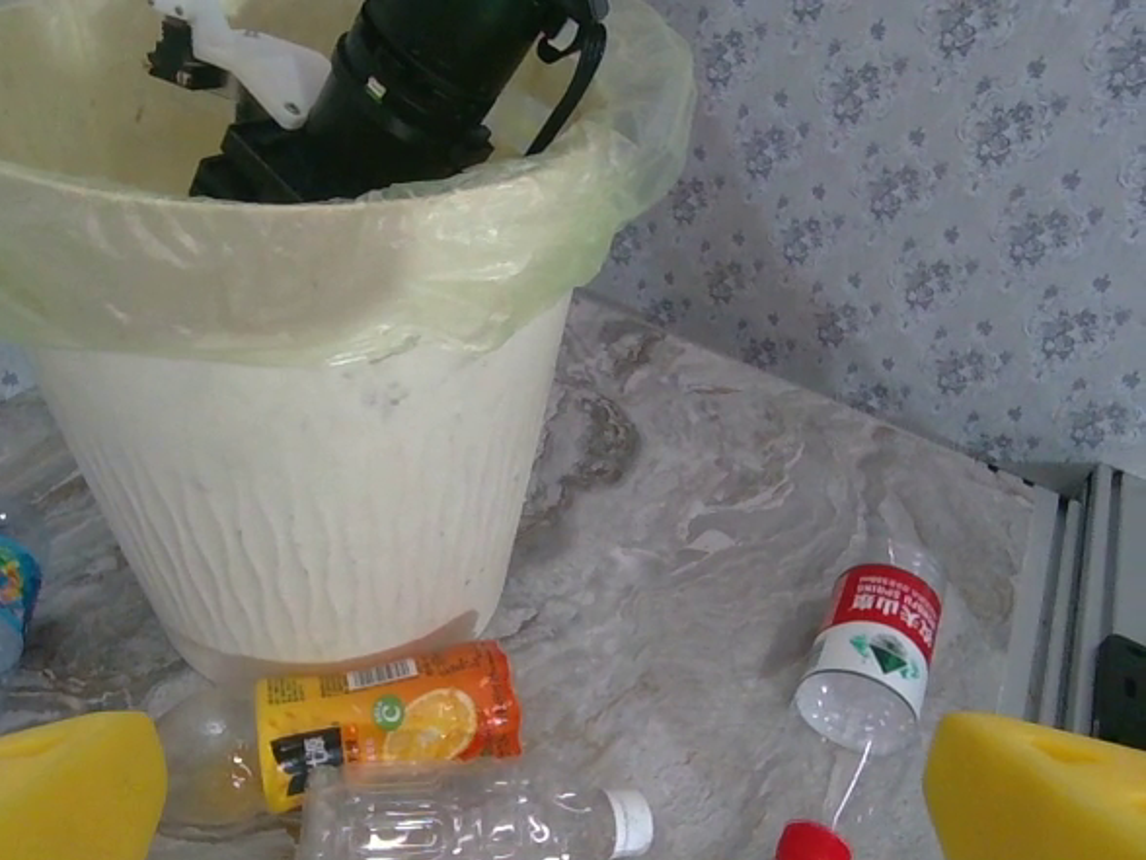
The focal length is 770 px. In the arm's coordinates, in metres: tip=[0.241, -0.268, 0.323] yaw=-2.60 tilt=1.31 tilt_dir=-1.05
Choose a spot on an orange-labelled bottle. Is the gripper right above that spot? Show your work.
Orange-labelled bottle: pixel (388, 720)
Going straight down, the gripper lands: below the picture
Error right in the picture ≈ -0.052 m
Error up in the picture ≈ 0.147 m
Picture right, in the arm's axes = (cos(yaw), sin(yaw)) = (cos(-2.60), sin(-2.60)) = (-0.857, -0.516)
Picture up, in the arm's axes = (-sin(yaw), cos(yaw)) = (0.516, -0.857)
Move = error right × picture right + error up × picture up = -0.052 × (-0.857, -0.516) + 0.147 × (0.516, -0.857) = (0.120, -0.099) m
Target = tip + move = (0.241, -0.268) + (0.120, -0.099) = (0.361, -0.367) m
Distance to move = √(0.120² + (-0.099)²) = 0.156 m
Lined up (within 0.02 m)? 0.156 ≥ 0.02, so no
